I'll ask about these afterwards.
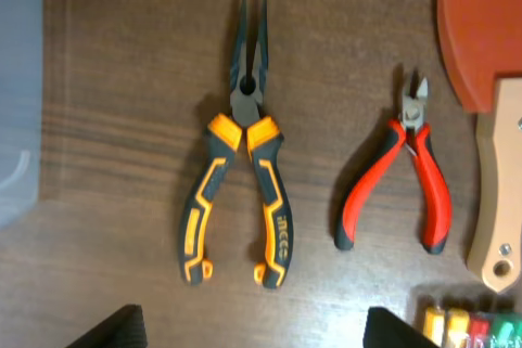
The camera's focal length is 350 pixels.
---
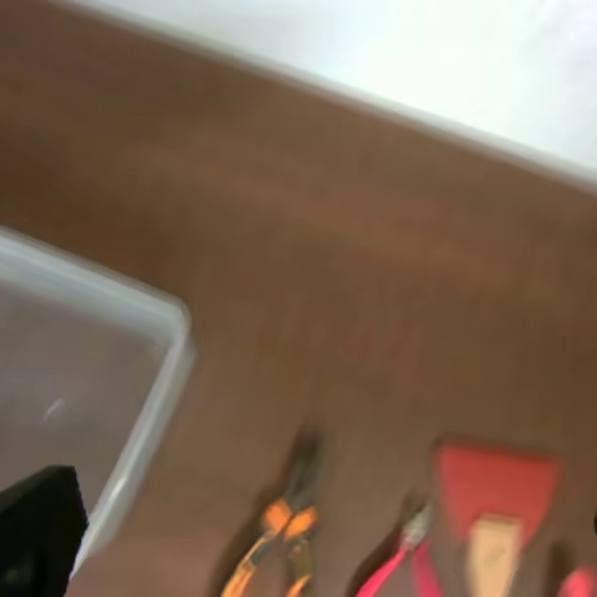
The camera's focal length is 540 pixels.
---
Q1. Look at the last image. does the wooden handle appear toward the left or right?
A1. right

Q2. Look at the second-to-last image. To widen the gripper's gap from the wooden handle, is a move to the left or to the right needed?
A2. left

